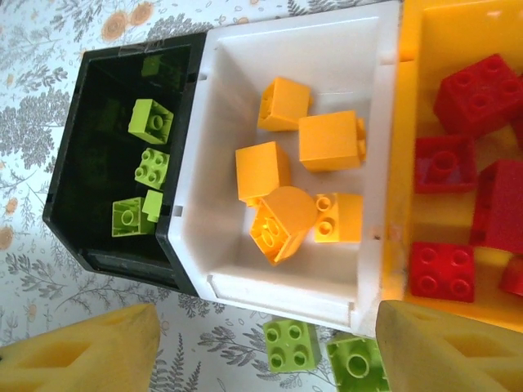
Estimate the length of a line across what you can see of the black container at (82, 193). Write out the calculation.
Physical size ≈ 18.1 cm
Opposite edges: (119, 276), (126, 47)
Size in the image = sqrt((126 - 119)^2 + (276 - 47)^2) = 229 px
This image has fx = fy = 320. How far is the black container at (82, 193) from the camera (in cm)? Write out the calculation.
Depth = focal length * physical size / size in the image = 320 * 18.1 / 229 = 25.3 cm
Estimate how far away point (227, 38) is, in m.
0.20
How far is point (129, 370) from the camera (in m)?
0.07
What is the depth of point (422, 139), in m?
0.20
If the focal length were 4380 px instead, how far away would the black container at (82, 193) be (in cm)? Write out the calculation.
Depth = focal length * physical size / size in the image = 4380 * 18.1 / 229 = 346.2 cm
